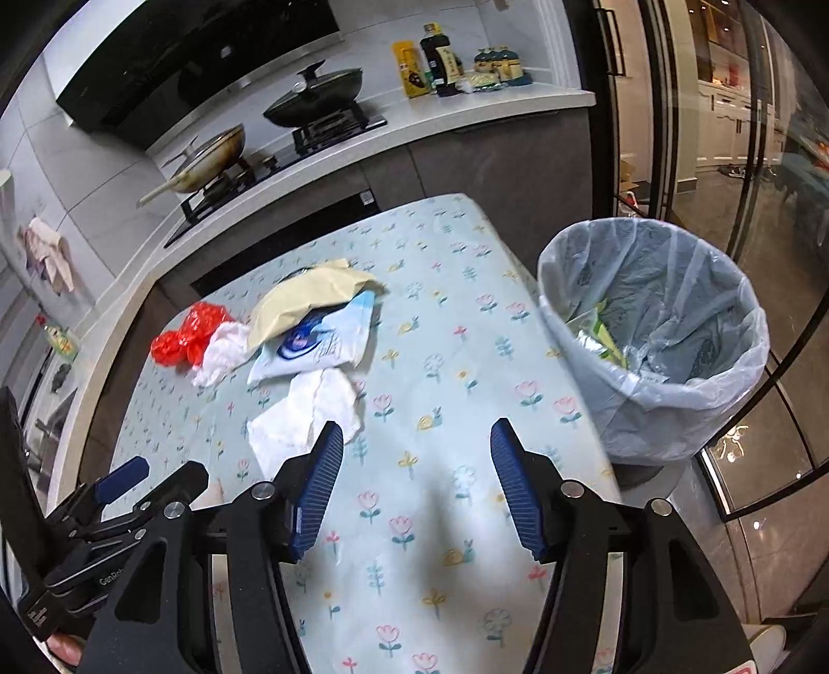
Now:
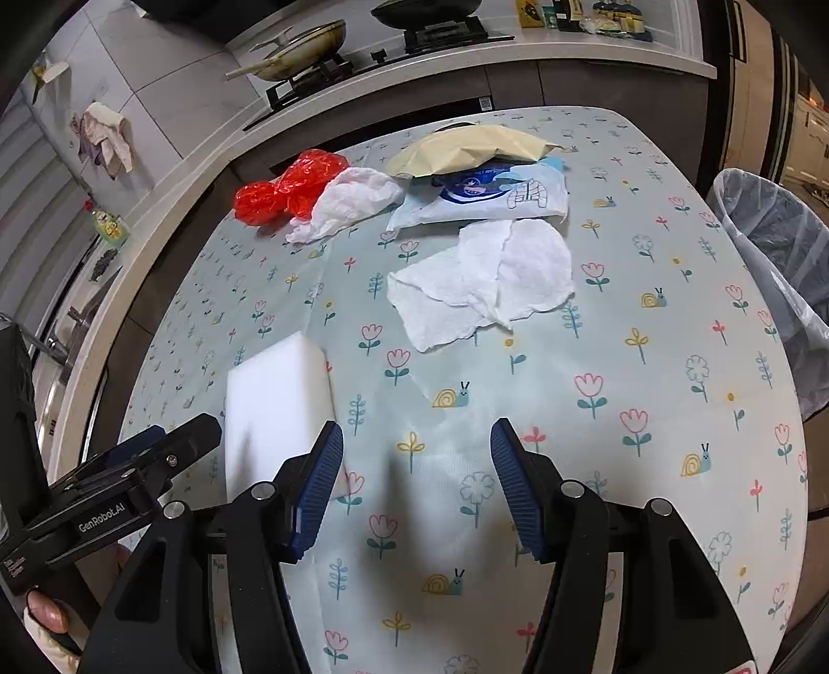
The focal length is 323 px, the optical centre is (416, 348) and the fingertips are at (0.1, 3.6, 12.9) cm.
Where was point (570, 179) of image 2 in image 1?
[386, 306]
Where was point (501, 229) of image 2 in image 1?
[313, 380]
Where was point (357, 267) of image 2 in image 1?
[235, 412]
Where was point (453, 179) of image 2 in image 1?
[285, 335]
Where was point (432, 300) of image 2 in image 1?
[274, 442]
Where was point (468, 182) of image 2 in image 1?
[295, 336]
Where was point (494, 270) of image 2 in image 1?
[309, 415]
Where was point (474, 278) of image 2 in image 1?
[297, 423]
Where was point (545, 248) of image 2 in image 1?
[338, 394]
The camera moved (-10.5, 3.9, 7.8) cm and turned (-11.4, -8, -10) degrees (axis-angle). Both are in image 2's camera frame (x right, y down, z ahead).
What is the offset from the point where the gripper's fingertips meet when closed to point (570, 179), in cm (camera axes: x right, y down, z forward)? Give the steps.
In image 1: (386, 306)
Lens distortion: too large to triangulate
Depth by eye ~ 22.6 cm
Right of the camera ~ 13.2 cm
Down from the camera ~ -14.5 cm
From the fingertips = (right, down, depth) - fingertips = (13.2, -14.5, 22.6) - (0.1, 3.6, 12.9) = (13.1, -18.1, 9.7) cm
Between the fingers? no
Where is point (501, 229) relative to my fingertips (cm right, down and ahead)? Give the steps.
In image 1: (313, 380)
Lens distortion: too large to triangulate
Depth by eye ~ 19.7 cm
Right of the camera ~ 5.6 cm
Down from the camera ~ -7.9 cm
From the fingertips = (right, down, depth) - fingertips = (5.6, -7.9, 19.7) - (0.1, 3.6, 12.9) = (5.5, -11.5, 6.8) cm
Between the fingers? no
